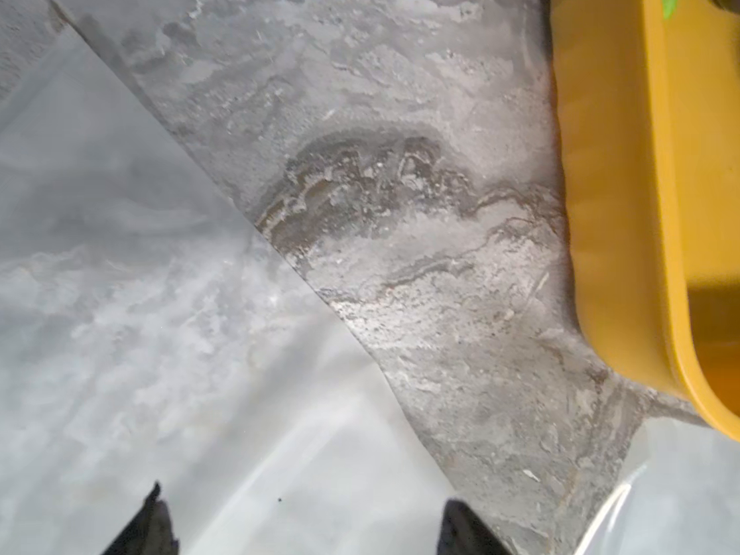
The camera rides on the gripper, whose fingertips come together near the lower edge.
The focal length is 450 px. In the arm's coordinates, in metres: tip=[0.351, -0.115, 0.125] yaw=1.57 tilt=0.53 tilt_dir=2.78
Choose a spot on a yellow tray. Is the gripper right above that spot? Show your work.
Yellow tray: at (717, 313)
Where the gripper would land: (261, 400)
Offset right in the image ≈ 0.255 m
Offset up in the image ≈ 0.033 m
Image right, in the arm's axes = (cos(yaw), sin(yaw)) = (cos(1.57), sin(1.57)) = (0.001, 1.000)
Image up, in the arm's axes = (-sin(yaw), cos(yaw)) = (-1.000, 0.001)
Move = offset right · image right + offset up · image up = 0.255 · (0.001, 1.000) + 0.033 · (-1.000, 0.001) = (-0.033, 0.255) m
New position = tip + move = (0.351, -0.115) + (-0.033, 0.255) = (0.318, 0.140) m
Distance to move = √((-0.033)² + 0.255²) = 0.257 m
Lined up (within 0.02 m)? 0.257 ≥ 0.02, so no
